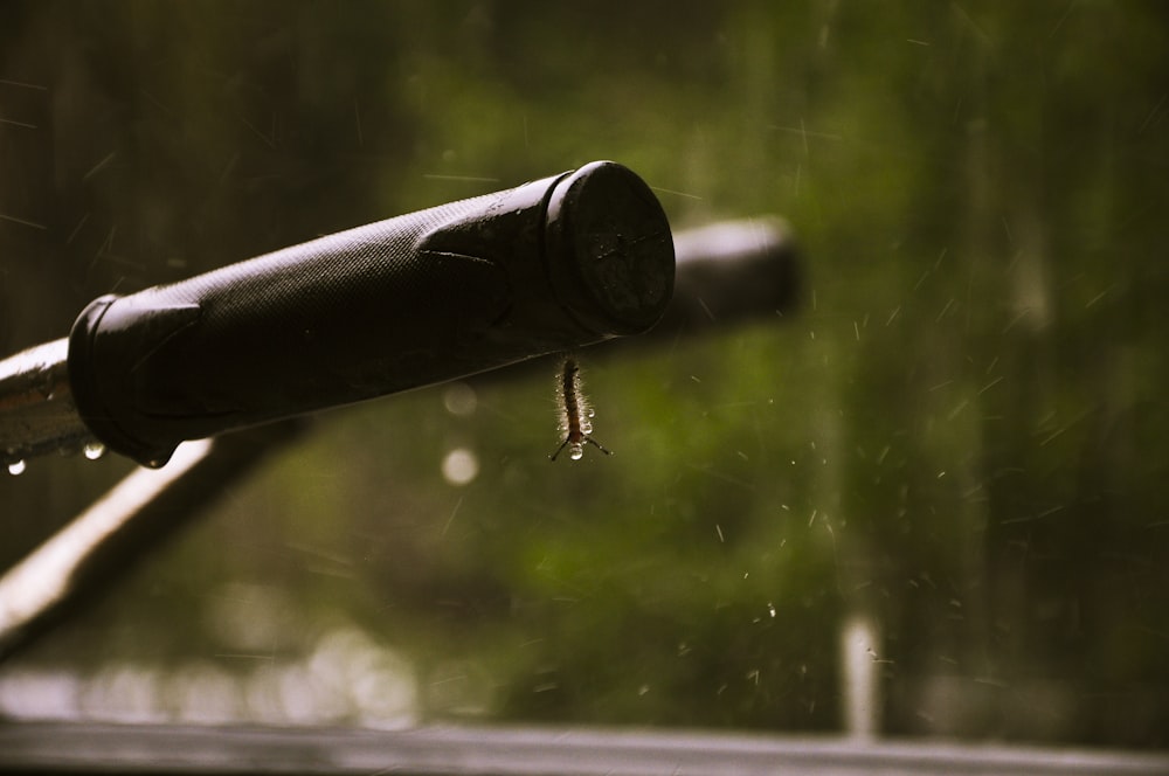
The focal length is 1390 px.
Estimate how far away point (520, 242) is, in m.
0.229
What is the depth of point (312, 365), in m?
0.249
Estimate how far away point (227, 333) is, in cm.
25.8
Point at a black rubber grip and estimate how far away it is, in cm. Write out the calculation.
Position in the image: (373, 311)
Edge pixels: (74, 390), (668, 231)
Size in pixels = sqrt((668 - 74)^2 + (390 - 231)^2) = 615 px
Physical size: about 10.8 cm
Distance from the camera = focal length * physical size / size in pixels = 1390 * 10.8 / 615 = 24.4 cm
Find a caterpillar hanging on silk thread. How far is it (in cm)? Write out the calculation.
Position in the image: (574, 413)
Edge pixels: (567, 357), (579, 459)
Size in pixels = sqrt((579 - 567)^2 + (459 - 357)^2) = 103 px
Physical size: about 2.3 cm
Distance from the camera = focal length * physical size / size in pixels = 1390 * 2.3 / 103 = 31.0 cm
